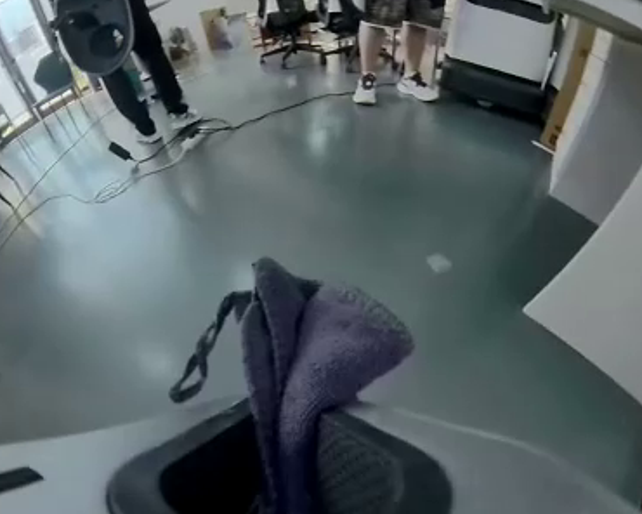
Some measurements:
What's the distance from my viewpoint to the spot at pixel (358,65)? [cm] 194.8cm
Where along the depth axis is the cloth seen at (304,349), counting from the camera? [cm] 9.5cm
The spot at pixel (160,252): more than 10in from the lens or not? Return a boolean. true
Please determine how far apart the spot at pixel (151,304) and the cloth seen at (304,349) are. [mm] 695mm
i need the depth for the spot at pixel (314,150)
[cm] 106.3cm
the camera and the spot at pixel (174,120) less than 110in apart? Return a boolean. true
